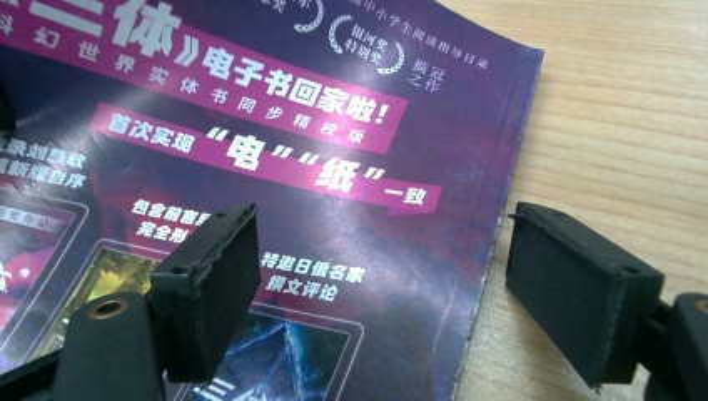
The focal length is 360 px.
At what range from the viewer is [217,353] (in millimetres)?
68

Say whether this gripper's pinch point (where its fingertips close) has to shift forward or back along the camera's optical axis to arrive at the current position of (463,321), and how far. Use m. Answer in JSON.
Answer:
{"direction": "back", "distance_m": 0.023}

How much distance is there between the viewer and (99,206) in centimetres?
11.6

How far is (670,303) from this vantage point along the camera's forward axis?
0.284 ft

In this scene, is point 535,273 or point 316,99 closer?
point 535,273

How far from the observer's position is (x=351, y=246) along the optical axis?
10.5 centimetres

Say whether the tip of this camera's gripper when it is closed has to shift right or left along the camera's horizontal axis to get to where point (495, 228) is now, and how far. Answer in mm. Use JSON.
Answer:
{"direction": "right", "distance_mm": 31}

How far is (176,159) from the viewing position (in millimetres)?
121

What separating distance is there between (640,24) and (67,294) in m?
0.223

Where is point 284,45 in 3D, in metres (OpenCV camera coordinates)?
(-0.024, -0.055, 0.127)

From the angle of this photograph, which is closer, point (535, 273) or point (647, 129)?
point (535, 273)

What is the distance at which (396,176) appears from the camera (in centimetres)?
11.5

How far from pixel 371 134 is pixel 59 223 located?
0.344 feet

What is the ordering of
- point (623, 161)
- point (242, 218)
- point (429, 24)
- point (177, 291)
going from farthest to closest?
point (429, 24) → point (623, 161) → point (242, 218) → point (177, 291)

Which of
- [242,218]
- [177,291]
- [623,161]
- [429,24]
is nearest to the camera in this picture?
[177,291]

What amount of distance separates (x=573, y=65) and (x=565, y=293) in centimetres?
10.6

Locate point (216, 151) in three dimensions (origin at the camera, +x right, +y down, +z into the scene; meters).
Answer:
(-0.046, -0.017, 0.123)

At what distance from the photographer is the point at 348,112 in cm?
12.7

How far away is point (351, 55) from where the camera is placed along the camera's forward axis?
0.130m

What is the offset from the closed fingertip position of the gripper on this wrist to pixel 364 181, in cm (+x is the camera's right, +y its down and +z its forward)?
(-0.5, -1.5, 0.4)

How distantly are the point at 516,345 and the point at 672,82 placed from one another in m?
0.106

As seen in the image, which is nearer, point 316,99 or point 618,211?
point 618,211

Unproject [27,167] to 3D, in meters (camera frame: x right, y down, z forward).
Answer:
(-0.105, -0.011, 0.116)

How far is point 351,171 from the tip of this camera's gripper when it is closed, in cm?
2.1

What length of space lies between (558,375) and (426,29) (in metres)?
0.118

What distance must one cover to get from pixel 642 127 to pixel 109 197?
17.3 cm

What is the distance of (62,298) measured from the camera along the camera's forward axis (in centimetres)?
11.0
